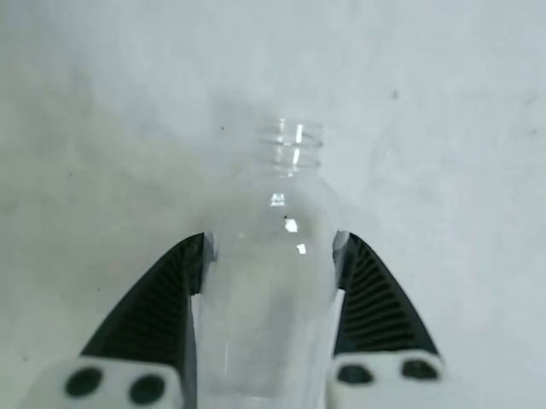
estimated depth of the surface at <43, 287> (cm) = 14
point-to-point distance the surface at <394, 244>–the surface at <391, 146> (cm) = 4
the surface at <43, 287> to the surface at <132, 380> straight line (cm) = 9
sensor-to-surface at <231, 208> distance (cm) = 13
